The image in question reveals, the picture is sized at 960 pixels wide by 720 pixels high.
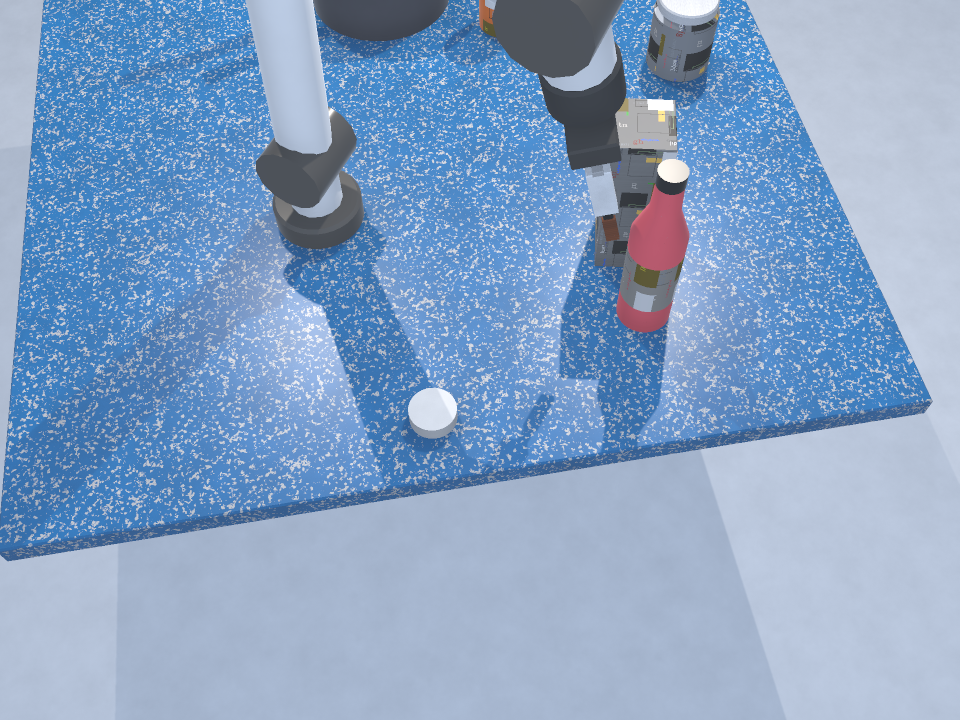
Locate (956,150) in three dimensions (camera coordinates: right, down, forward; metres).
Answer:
(1.075, -0.473, 2.289)

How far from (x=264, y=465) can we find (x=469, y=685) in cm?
78.6

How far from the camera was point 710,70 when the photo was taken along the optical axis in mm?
1352

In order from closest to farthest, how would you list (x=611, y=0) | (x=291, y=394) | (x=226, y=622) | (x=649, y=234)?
(x=611, y=0)
(x=649, y=234)
(x=291, y=394)
(x=226, y=622)

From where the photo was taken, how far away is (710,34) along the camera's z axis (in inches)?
50.44

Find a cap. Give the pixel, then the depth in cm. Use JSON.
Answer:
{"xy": [432, 413], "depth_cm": 106.2}

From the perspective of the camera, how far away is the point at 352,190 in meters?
1.203

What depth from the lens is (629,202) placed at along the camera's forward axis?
1084 millimetres

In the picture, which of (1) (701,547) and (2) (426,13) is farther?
(1) (701,547)

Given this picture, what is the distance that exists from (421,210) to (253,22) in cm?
34.0

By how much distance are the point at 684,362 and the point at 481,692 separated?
0.813 metres

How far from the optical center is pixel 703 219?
47.95 inches

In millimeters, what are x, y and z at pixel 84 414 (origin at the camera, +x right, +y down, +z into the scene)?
(-424, 58, 1087)

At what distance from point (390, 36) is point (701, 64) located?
1.375ft

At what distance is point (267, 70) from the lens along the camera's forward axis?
0.998 metres

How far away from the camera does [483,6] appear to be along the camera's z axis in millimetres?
1352

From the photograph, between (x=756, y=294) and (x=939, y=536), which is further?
(x=939, y=536)

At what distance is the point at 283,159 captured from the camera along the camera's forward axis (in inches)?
42.69
